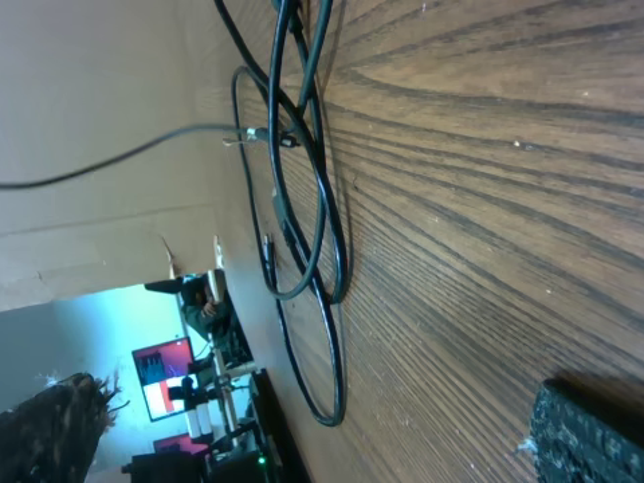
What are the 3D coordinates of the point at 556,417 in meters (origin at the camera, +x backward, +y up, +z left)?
(-0.086, -0.035, -0.047)

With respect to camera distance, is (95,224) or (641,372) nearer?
(641,372)

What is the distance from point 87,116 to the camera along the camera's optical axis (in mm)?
856

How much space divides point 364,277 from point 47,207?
90.9 cm

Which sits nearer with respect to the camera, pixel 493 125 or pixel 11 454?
pixel 11 454

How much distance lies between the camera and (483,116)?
0.10 m

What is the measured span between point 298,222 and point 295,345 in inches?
4.88

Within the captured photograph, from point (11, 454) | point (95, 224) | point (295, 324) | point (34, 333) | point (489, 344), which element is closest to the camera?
point (11, 454)

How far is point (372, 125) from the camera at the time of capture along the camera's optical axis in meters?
0.15

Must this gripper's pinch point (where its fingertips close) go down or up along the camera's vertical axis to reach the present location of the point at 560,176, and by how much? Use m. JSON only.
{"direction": "up", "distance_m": 0.047}

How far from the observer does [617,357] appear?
7.8cm

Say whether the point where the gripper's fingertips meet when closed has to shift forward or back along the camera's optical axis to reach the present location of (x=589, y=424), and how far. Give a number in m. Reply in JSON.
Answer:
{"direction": "back", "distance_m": 0.020}

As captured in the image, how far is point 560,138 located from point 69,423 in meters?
0.10

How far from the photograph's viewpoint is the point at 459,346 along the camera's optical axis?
12.6 cm

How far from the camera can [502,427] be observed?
0.11 metres

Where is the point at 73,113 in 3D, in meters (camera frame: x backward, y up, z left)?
(-0.847, 0.250, 0.485)

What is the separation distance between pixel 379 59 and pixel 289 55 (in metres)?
0.10

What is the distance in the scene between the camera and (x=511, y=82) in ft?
0.29

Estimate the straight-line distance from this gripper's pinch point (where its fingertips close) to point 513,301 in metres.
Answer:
0.05

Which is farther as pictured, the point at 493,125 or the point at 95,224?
the point at 95,224

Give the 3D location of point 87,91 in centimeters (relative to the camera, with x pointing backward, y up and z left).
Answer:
(-84.2, 29.0, 45.4)

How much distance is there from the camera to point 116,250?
3.111 ft

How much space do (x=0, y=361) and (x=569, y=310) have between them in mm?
5046

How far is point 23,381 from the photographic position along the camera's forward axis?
160.94 inches

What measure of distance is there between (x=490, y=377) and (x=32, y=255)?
1013 mm

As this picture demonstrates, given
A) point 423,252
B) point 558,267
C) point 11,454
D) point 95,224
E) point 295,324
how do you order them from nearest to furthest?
point 11,454
point 558,267
point 423,252
point 295,324
point 95,224

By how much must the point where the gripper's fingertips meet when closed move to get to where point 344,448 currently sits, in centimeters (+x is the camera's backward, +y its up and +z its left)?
(-17.0, -9.2, -1.3)
